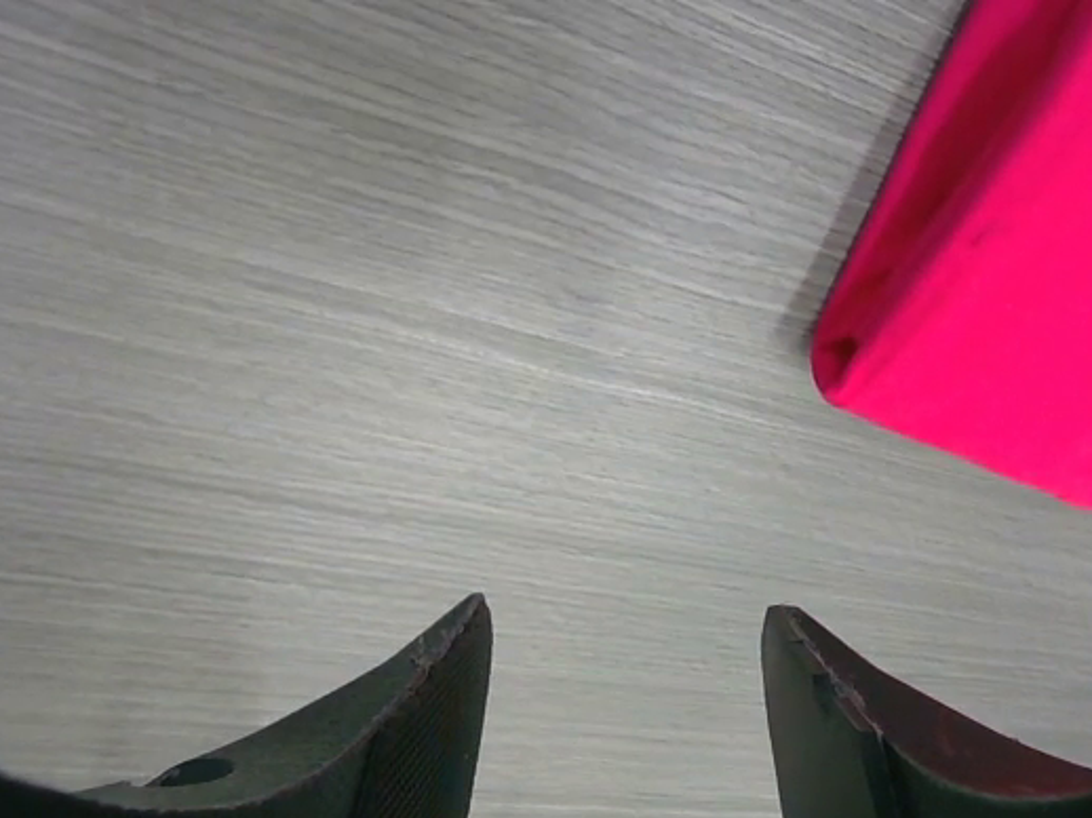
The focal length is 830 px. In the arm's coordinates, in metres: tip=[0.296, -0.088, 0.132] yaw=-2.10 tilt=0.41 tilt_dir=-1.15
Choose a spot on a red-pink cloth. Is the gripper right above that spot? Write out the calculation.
Red-pink cloth: pixel (1078, 296)
Spot straight below the gripper: (536, 370)
Error right in the picture ≈ 0.165 m
Error up in the picture ≈ 0.019 m
Picture right, in the arm's axes = (cos(yaw), sin(yaw)) = (cos(-2.10), sin(-2.10)) = (-0.505, -0.863)
Picture up, in the arm's axes = (-sin(yaw), cos(yaw)) = (0.863, -0.505)
Move = error right * picture right + error up * picture up = 0.165 * (-0.505, -0.863) + 0.019 * (0.863, -0.505) = (-0.067, -0.152) m
New position = tip + move = (0.296, -0.088) + (-0.067, -0.152) = (0.229, -0.240) m
Distance to move = sqrt((-0.067)^2 + (-0.152)^2) = 0.166 m
Lined up (within 0.02 m)? 0.166 >= 0.02, so no
